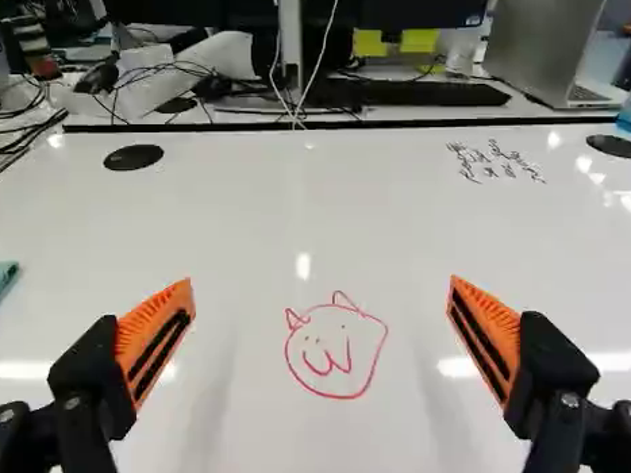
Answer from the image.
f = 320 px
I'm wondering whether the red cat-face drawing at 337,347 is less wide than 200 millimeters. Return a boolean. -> True
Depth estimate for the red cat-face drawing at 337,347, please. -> Approximately 270 millimeters.
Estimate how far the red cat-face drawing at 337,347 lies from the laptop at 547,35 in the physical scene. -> About 780 millimeters apart.
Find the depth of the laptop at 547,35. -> The camera is 663 millimeters from the laptop at 547,35.
